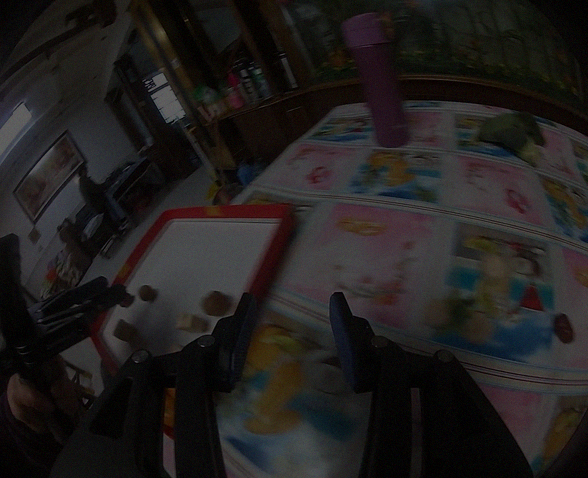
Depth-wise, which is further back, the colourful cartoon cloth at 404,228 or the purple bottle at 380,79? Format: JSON {"estimate": "purple bottle"}
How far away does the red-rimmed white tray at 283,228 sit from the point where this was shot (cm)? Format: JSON {"estimate_cm": 24.2}
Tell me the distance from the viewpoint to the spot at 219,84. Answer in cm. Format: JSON {"estimate_cm": 162.1}
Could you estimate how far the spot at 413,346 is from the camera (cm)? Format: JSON {"estimate_cm": 13.6}
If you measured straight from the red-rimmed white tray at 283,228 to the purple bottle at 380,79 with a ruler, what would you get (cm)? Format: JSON {"estimate_cm": 26.2}
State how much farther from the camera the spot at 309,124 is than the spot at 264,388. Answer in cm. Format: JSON {"estimate_cm": 118.9}
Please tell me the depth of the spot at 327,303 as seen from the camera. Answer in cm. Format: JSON {"estimate_cm": 19.0}
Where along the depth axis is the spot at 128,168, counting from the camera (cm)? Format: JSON {"estimate_cm": 293.4}
